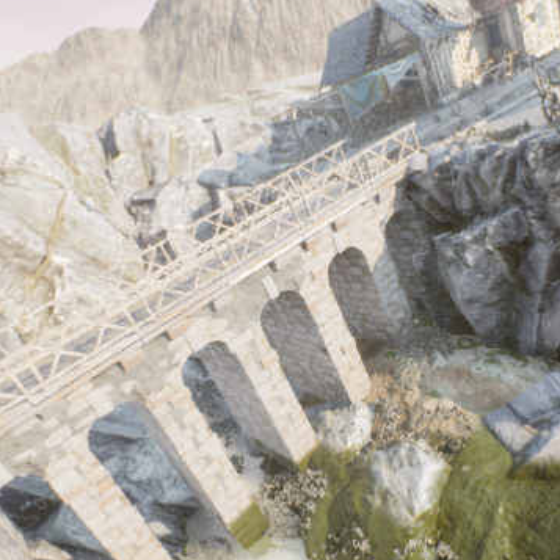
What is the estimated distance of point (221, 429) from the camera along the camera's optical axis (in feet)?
75.0

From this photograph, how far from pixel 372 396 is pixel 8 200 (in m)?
22.3

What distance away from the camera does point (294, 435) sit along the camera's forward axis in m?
16.8

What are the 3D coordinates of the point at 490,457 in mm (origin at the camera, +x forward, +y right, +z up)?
(13813, 6140, -5182)

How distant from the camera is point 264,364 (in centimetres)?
1598

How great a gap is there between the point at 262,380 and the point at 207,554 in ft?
20.7

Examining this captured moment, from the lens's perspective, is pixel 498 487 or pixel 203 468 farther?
pixel 203 468

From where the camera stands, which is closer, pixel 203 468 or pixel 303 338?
pixel 203 468

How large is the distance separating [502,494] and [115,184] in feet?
98.8

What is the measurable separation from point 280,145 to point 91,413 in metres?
29.2

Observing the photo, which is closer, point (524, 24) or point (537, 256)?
point (537, 256)

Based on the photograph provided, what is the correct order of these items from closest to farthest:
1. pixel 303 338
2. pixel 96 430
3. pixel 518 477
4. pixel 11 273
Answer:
1. pixel 518 477
2. pixel 303 338
3. pixel 96 430
4. pixel 11 273

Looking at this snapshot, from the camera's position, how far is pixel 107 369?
13538 millimetres

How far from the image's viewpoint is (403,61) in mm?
28314

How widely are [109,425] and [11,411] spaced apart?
936 cm

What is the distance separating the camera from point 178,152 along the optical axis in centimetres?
3599

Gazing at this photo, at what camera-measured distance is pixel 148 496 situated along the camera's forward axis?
18560 millimetres

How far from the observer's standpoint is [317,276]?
55.6 ft

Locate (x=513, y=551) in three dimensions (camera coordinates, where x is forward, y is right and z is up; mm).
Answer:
(11413, 5760, -6684)

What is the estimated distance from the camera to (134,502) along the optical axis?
18.1 m

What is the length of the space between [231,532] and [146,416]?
4.71 m

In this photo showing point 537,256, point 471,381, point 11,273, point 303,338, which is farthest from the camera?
point 11,273

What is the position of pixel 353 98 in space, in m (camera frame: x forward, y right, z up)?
(29.45, 4.31, 10.20)
